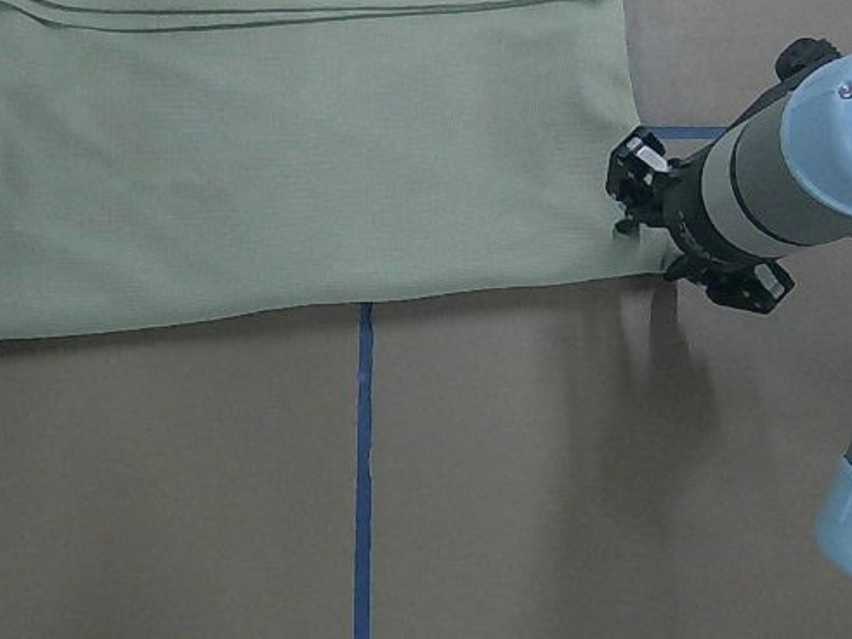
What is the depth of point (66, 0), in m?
0.921
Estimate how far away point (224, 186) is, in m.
0.866
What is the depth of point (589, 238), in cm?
84.0
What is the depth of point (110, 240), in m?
0.842
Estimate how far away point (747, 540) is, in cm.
79.5
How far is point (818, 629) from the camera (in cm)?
78.0
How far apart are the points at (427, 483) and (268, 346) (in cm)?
14.6
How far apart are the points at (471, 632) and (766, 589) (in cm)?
19.4
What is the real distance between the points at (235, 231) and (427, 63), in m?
0.194
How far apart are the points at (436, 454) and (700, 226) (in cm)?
25.3
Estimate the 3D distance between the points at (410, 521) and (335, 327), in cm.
14.5
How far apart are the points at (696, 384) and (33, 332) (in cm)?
45.5
